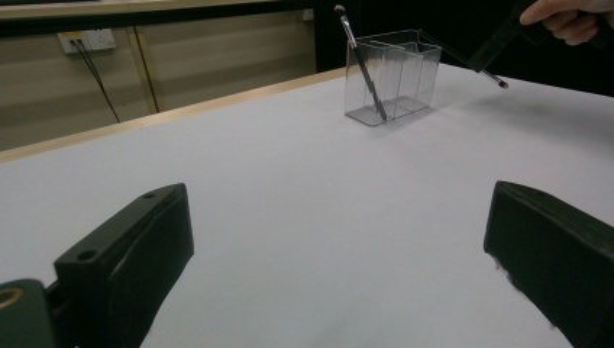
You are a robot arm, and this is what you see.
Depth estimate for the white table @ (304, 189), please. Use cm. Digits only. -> 30.0
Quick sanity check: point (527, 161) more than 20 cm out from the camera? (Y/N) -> Y
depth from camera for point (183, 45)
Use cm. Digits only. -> 138.4
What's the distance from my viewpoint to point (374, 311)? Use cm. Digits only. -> 19.4
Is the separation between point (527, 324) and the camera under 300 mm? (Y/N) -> Y
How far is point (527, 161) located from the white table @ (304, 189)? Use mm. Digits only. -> 247
